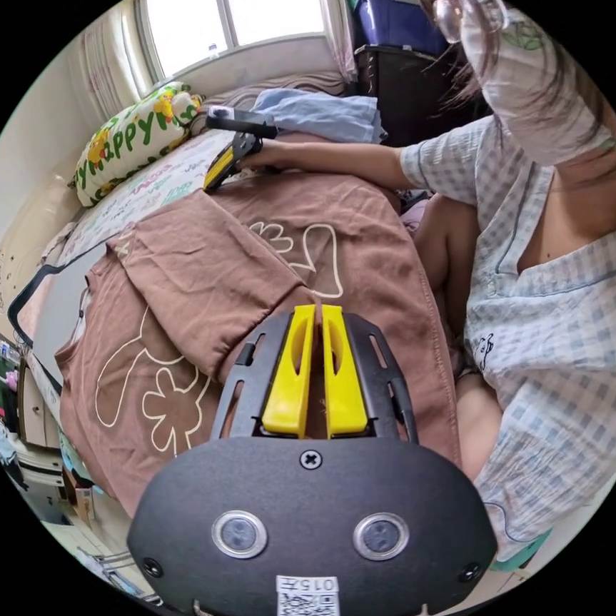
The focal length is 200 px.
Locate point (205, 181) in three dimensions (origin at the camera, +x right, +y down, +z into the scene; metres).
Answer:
(-0.251, -0.302, 0.393)

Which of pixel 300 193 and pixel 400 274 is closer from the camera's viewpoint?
pixel 400 274

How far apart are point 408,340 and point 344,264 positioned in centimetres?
12.0

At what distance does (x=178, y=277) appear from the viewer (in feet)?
0.919

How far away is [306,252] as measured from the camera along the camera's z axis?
0.267 m

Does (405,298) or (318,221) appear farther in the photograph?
(318,221)

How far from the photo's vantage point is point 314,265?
0.255 m

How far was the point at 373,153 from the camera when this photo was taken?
0.309m

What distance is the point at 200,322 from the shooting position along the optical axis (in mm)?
231

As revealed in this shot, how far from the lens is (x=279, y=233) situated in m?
0.292

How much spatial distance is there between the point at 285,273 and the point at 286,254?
0.049 m

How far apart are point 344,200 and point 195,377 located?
0.343 m

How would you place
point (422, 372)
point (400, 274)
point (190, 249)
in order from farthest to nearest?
point (190, 249) > point (400, 274) > point (422, 372)

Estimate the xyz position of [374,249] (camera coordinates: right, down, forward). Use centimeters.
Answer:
(8.8, -7.7, 25.0)

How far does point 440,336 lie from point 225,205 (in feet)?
1.429

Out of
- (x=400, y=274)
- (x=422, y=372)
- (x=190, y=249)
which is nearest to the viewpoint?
(x=422, y=372)

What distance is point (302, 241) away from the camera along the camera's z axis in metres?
0.277

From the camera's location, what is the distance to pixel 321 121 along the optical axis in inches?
14.90

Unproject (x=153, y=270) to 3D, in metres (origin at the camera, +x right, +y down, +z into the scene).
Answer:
(-0.282, -0.067, 0.301)

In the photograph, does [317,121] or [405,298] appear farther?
[317,121]

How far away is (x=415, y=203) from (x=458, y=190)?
51.6 cm

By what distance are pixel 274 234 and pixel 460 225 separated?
1.092 feet

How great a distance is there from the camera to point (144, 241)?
36.1 cm
